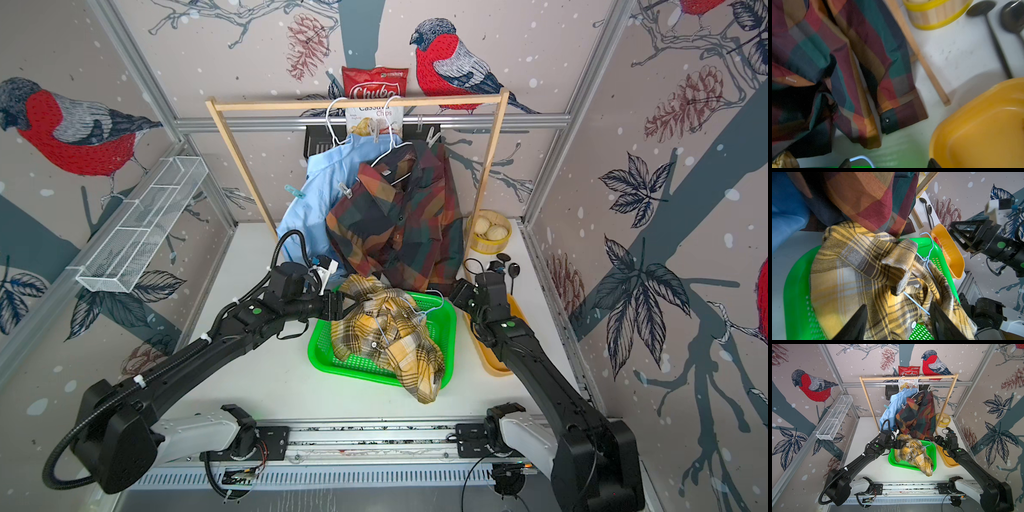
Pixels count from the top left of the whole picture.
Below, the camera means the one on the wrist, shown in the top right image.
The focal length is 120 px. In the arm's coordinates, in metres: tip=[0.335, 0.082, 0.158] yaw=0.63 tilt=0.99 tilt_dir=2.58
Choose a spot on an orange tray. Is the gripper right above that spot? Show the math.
Orange tray: at (973, 138)
Where the gripper would land: (928, 159)
Offset right in the picture ≈ 0.073 m
Offset up in the picture ≈ 0.029 m
Picture right, in the arm's axes = (cos(yaw), sin(yaw)) = (cos(0.63), sin(0.63)) = (0.808, 0.589)
Picture up, in the arm's axes = (-sin(yaw), cos(yaw)) = (-0.589, 0.808)
Move = offset right * picture right + offset up * picture up = 0.073 * (0.808, 0.589) + 0.029 * (-0.589, 0.808) = (0.042, 0.066) m
Target = tip + move = (0.335, 0.082) + (0.042, 0.066) = (0.377, 0.148) m
Distance to move = sqrt(0.042^2 + 0.066^2) = 0.078 m
Lined up (within 0.02 m)? 0.078 >= 0.02, so no
